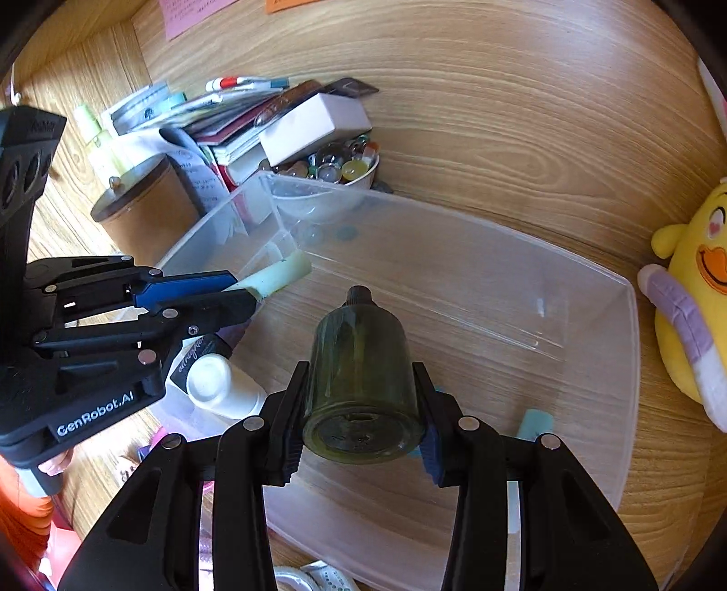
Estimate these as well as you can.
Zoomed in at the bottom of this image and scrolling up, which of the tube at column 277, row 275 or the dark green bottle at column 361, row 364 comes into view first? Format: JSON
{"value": "the dark green bottle"}
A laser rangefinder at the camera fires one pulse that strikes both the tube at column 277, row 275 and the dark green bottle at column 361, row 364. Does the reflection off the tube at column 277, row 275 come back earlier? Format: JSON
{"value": "no"}
